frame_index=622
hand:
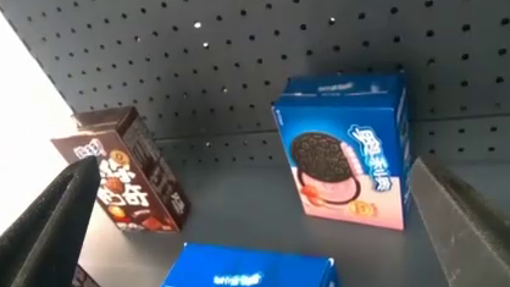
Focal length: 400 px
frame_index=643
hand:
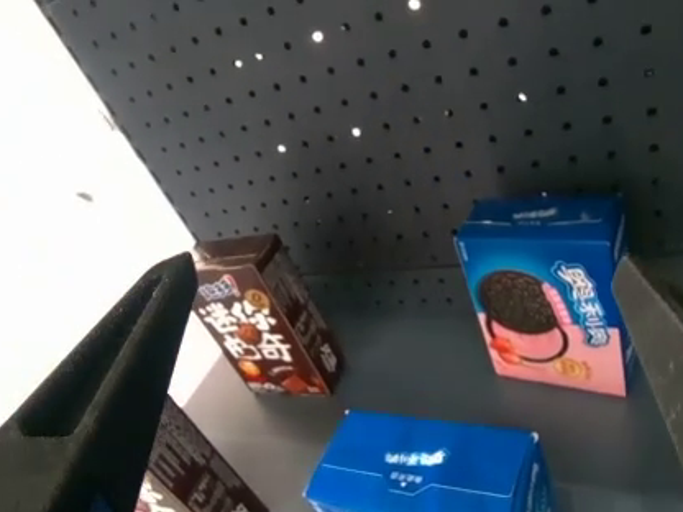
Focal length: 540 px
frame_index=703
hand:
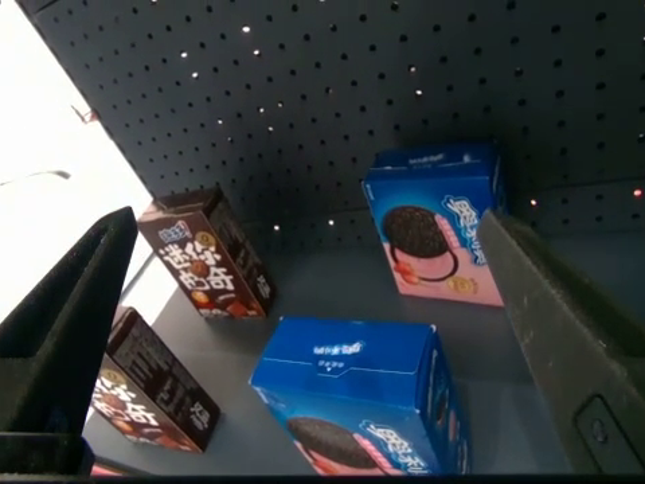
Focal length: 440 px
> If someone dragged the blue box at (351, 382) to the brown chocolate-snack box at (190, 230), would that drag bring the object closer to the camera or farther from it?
farther
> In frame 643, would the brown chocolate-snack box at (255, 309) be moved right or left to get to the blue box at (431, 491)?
right
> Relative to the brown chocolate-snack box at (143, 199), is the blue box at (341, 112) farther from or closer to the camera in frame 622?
closer
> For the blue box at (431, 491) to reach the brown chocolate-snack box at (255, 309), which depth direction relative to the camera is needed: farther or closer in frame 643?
farther
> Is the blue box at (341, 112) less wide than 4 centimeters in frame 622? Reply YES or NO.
NO.
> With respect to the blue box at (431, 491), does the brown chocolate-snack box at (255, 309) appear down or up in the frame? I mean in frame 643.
up
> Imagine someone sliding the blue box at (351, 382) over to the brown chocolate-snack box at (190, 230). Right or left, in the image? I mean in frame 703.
left
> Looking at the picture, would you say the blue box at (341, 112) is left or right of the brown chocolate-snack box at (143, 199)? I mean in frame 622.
right
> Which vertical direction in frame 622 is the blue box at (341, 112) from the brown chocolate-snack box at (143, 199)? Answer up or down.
up
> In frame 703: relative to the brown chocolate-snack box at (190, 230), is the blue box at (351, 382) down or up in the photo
down
